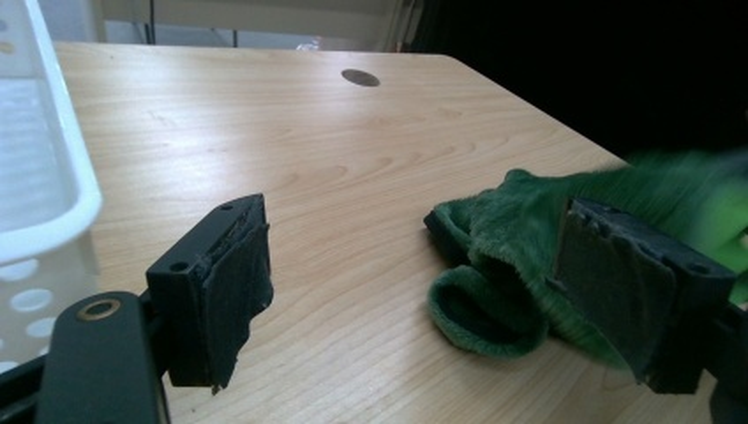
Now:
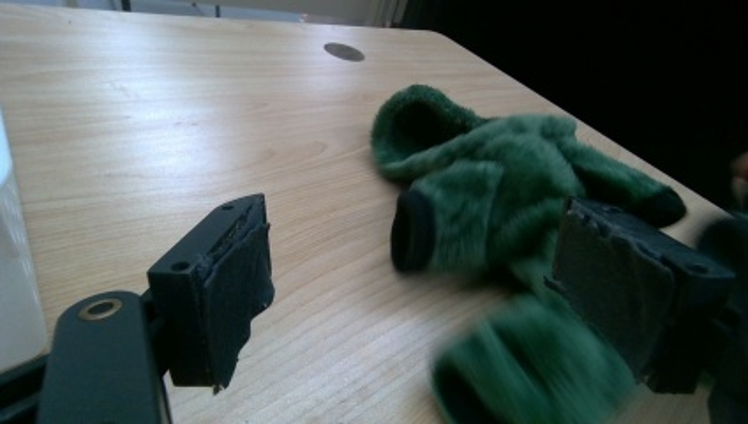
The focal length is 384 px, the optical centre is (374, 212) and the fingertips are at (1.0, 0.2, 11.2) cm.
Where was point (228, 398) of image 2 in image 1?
[265, 403]
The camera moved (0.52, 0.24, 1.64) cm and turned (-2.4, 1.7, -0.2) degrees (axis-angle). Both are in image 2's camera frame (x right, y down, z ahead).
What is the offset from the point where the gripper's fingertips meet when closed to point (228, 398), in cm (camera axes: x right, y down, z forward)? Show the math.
Match in image 1: (265, 403)
Lens distortion: small
With the camera's turn undone = (265, 403) rotated by (2.4, -1.7, 0.2) degrees = (254, 385)
Parallax in x = 254 - 228 = 26 px
Pixels from centre = 254 - 374 = -120 px
Depth = (focal length · move right - pixels from centre · move ahead) / parallax = (384 · 0.52 - (-120) · 1.64) / 26 = (199.68 - (-196.8)) / 26 = 396.48 / 26 = 15.2 cm
Right of the camera = (x - centre x) · depth / focal length = (228 - 374) · 15.2 / 384 = -5.8 cm
Down from the camera = (y - centre y) · depth / focal length = (398 - 212) · 15.2 / 384 = 7.4 cm
Offset = (right, down, depth) - fingertips = (-5.8, 7.4, 15.2) - (1.0, 0.2, 11.2) = (-6.8, 7.2, 4.0) cm
Would closing now pinch that exact spot? no
